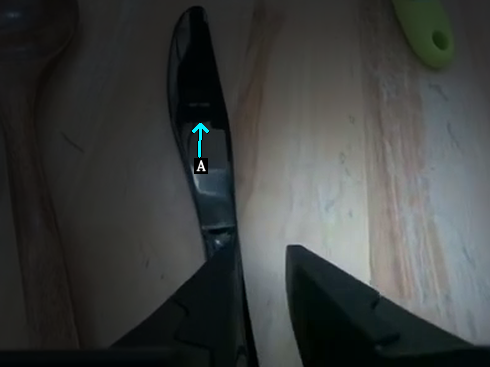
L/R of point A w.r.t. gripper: Left.
